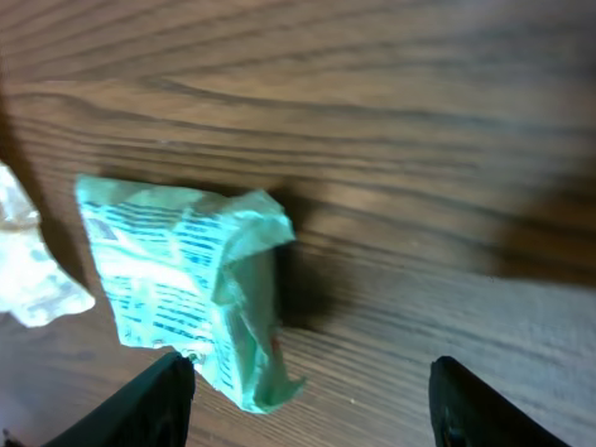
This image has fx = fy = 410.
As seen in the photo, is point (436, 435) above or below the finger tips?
Below
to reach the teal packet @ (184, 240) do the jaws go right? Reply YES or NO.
NO
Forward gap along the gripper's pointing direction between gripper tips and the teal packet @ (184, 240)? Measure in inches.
About 1.7 in
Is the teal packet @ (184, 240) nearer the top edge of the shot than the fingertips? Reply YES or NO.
YES
